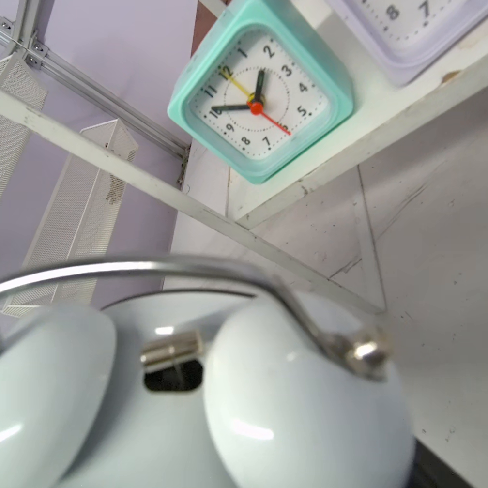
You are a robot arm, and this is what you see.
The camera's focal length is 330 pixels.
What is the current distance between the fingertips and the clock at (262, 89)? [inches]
Looks like 4.9 inches.
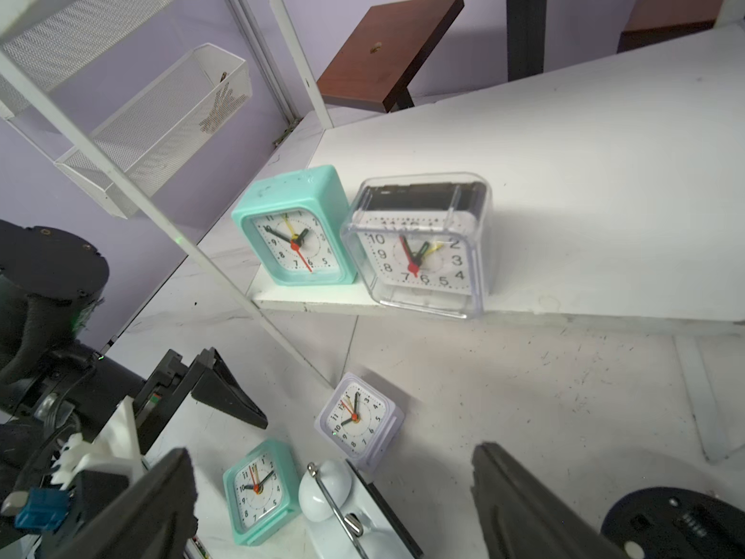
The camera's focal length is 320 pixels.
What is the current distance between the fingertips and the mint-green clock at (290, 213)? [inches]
Looks like 4.5 inches.
